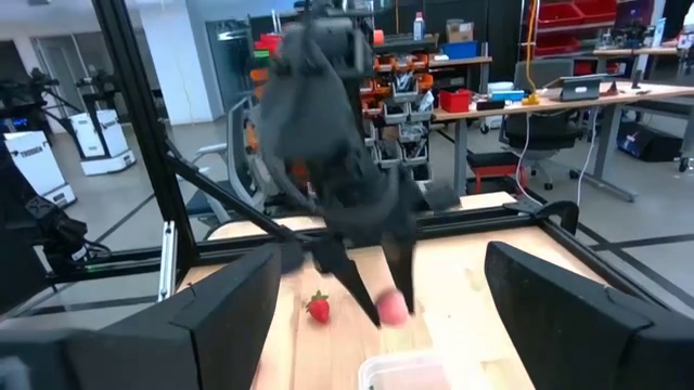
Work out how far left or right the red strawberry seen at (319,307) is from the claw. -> Left: 5.5 centimeters.
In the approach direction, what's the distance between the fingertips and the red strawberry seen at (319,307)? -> 33.7 centimeters.
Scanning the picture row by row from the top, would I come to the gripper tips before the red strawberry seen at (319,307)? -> Yes.
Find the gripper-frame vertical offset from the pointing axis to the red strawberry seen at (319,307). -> Down: 28.3 centimeters.
